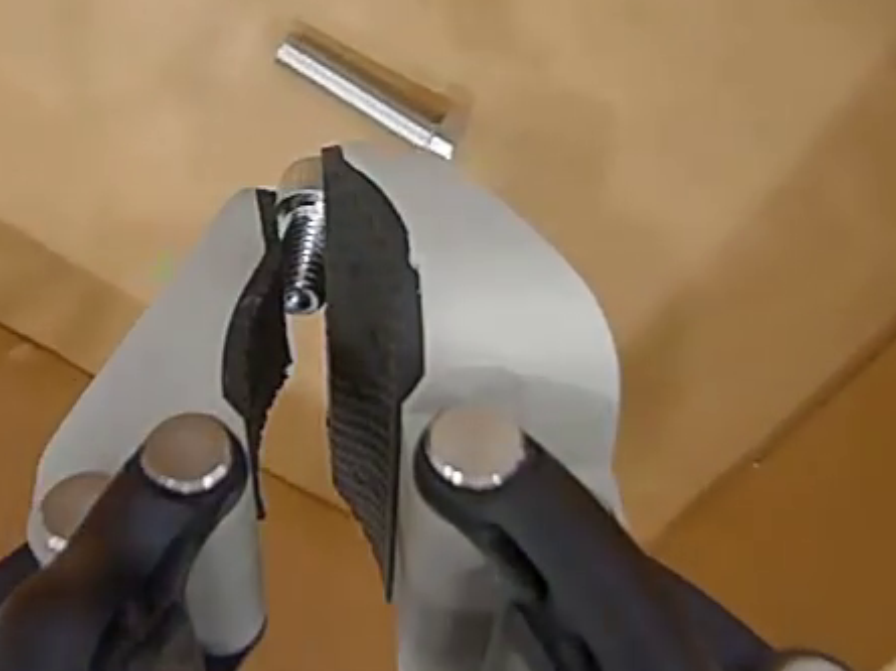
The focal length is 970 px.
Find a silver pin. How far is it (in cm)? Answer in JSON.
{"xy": [363, 101], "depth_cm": 19.2}
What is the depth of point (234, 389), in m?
0.100
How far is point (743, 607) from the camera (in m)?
0.198
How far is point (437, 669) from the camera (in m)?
0.091
